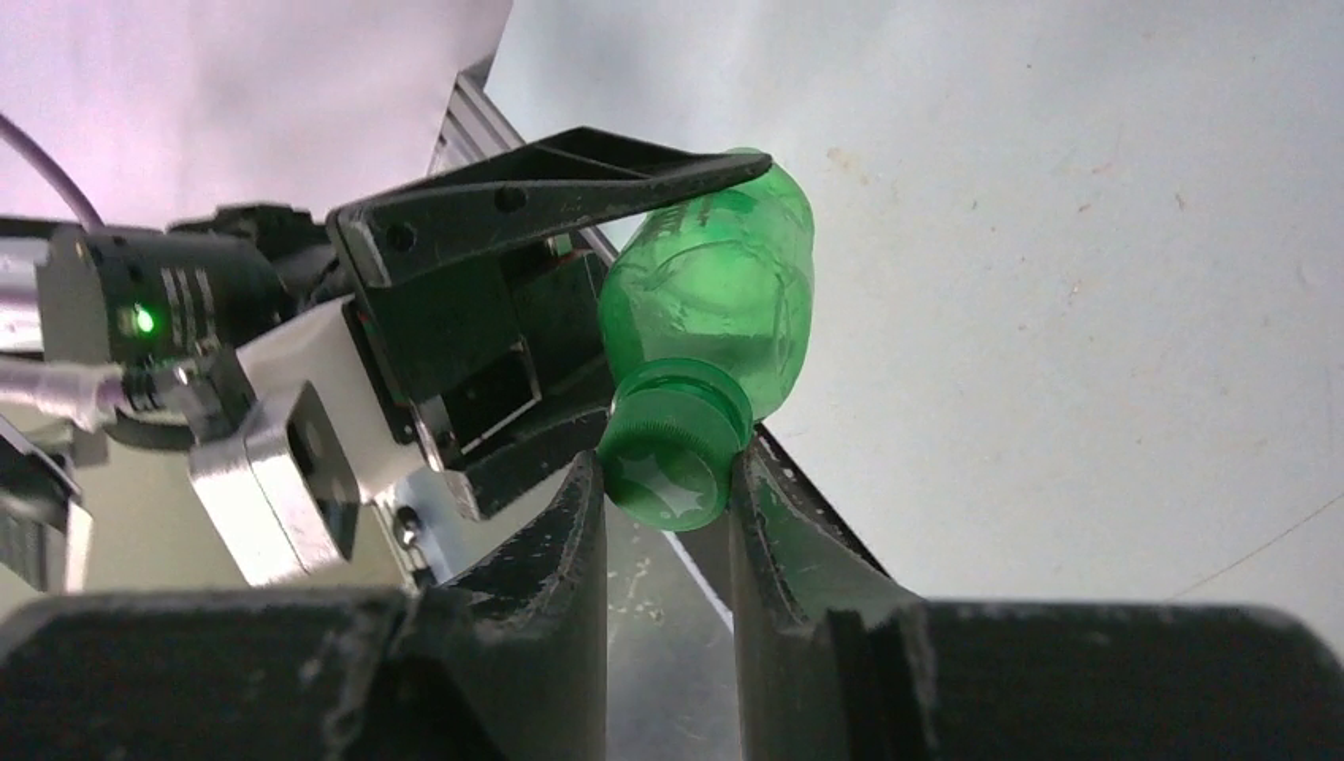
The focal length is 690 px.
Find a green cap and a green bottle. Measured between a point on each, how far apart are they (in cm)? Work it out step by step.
Green cap: at (679, 428), depth: about 13.1 cm
Green bottle: at (707, 292), depth: about 16.5 cm
Difference across the image: about 3.1 cm
Depth difference = 16.5 - 13.1 = 3.4 cm
Straight-line distance = sqrt(difference across the image^2 + depth difference^2) = sqrt(3.1^2 + 3.4^2) = 4.6 cm
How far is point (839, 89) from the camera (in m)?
0.405
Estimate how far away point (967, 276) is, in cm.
36.3
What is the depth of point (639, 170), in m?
0.224
